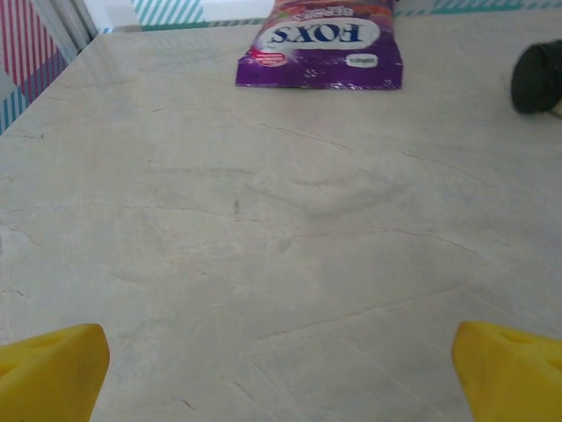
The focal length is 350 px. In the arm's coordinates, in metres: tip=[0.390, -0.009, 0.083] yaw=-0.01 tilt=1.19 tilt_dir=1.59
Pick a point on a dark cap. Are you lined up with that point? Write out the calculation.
Dark cap: at (537, 72)
Where the gripper would land if lowered vertically: (290, 403)
Offset right in the picture: about 0.167 m
Offset up in the picture: about 0.178 m
Picture right, in the arm's axes = (cos(yaw), sin(yaw)) = (cos(-0.01), sin(-0.01)) = (1.000, -0.010)
Picture up, in the arm's axes = (-sin(yaw), cos(yaw)) = (0.010, 1.000)
Move = offset right * picture right + offset up * picture up = 0.167 * (1.000, -0.010) + 0.178 * (0.010, 1.000) = (0.169, 0.176) m
Goal = tip + move = (0.390, -0.009) + (0.169, 0.176) = (0.559, 0.167) m
Length of the move = sqrt(0.169^2 + 0.176^2) = 0.244 m
Lined up (within 0.02 m)? 0.244 >= 0.02, so no
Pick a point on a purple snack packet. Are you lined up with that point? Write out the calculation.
Purple snack packet: at (328, 44)
Where the gripper would land if lowered vertically: (290, 403)
Offset right in the picture: about 0.041 m
Offset up in the picture: about 0.254 m
Picture right, in the arm's axes = (cos(yaw), sin(yaw)) = (cos(-0.01), sin(-0.01)) = (1.000, -0.010)
Picture up, in the arm's axes = (-sin(yaw), cos(yaw)) = (0.010, 1.000)
Move = offset right * picture right + offset up * picture up = 0.041 * (1.000, -0.010) + 0.254 * (0.010, 1.000) = (0.044, 0.254) m
Goal = tip + move = (0.390, -0.009) + (0.044, 0.254) = (0.434, 0.245) m
Length of the move = sqrt(0.044^2 + 0.254^2) = 0.258 m
Lined up (within 0.02 m)? 0.258 >= 0.02, so no
